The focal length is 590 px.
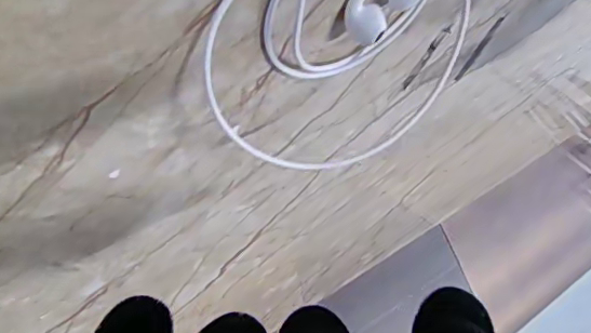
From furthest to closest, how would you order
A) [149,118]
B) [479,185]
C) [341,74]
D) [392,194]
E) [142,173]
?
1. [479,185]
2. [392,194]
3. [341,74]
4. [142,173]
5. [149,118]

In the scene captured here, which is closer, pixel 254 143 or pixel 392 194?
pixel 254 143

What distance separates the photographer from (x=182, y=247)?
0.286 metres

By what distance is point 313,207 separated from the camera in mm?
356

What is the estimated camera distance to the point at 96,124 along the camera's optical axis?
0.179 m

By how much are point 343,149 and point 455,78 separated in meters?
0.082

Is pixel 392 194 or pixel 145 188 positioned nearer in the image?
pixel 145 188

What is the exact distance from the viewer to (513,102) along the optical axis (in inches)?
17.74

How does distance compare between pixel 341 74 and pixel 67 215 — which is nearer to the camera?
pixel 67 215

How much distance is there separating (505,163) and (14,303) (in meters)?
0.501

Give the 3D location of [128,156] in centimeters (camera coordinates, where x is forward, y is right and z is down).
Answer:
(20.2, -5.7, -0.4)

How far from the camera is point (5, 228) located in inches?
7.53

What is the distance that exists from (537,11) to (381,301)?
37.5 centimetres

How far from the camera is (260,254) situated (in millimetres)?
363

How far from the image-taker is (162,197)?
0.237 metres

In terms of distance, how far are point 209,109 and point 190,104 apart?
0.036 feet

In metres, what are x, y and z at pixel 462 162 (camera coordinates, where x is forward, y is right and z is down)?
(0.499, 0.140, -0.004)

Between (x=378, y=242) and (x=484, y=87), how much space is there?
196mm

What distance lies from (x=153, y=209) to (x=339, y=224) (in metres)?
0.199

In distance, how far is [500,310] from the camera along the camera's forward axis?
2.162ft

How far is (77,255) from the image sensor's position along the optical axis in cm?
23.3

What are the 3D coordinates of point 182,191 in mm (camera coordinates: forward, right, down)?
(244, -47, 10)

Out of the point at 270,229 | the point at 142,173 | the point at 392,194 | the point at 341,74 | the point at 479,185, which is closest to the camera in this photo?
the point at 142,173
